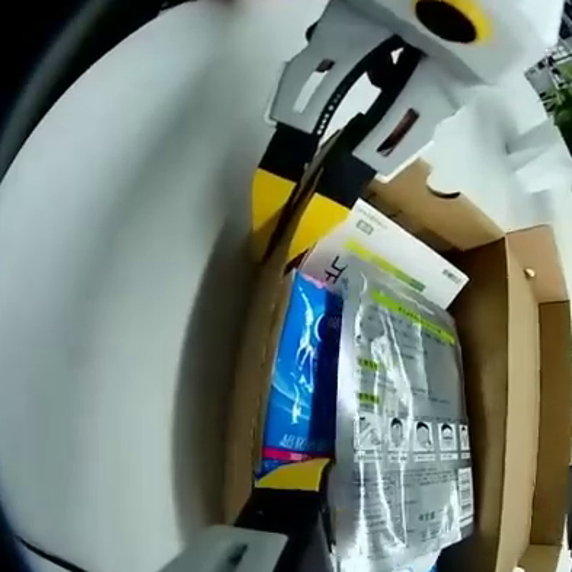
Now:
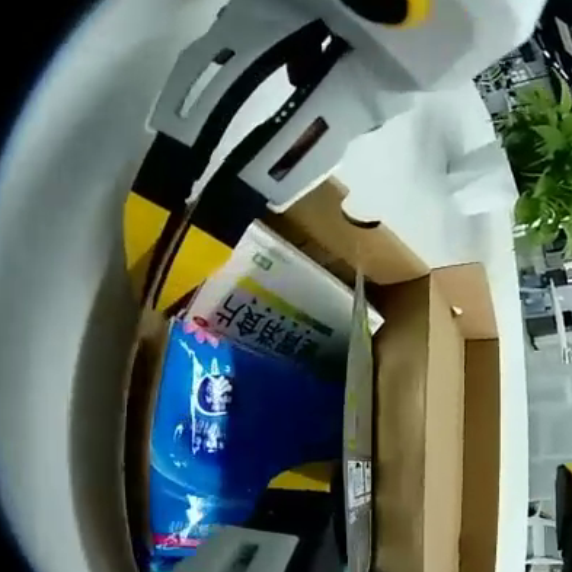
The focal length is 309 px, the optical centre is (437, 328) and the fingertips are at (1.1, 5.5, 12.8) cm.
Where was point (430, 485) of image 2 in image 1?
[509, 444]
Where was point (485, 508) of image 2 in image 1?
[556, 472]
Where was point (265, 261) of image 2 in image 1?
[367, 227]
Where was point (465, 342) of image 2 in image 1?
[539, 305]
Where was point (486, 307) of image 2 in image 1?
[556, 269]
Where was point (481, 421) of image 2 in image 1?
[555, 386]
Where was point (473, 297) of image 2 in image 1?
[544, 259]
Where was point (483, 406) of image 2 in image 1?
[558, 371]
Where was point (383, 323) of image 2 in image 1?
[468, 282]
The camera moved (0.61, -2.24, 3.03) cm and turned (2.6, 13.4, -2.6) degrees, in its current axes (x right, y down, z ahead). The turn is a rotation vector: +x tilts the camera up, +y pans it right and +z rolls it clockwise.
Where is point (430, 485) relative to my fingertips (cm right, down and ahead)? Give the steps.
In image 1: (509, 444)
Lens distortion: too large to triangulate
Depth: about 17.9 cm
Right of the camera: about -0.5 cm
Down from the camera: about 10.0 cm
From the fingertips = (right, down, depth) - fingertips = (-0.5, 10.0, 17.9) - (1.1, 5.5, 12.8) = (-1.6, 4.5, 5.1) cm
If I closed now, would that point be between the fingertips? no
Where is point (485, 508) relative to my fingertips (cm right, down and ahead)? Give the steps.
In image 1: (556, 472)
Lens distortion: too large to triangulate
Depth: about 28.5 cm
Right of the camera: about 5.1 cm
Down from the camera: about 19.2 cm
From the fingertips = (right, down, depth) - fingertips = (5.1, 19.2, 28.5) - (1.1, 5.5, 12.8) = (4.0, 13.7, 15.7) cm
If I closed now, would that point be between the fingertips? no
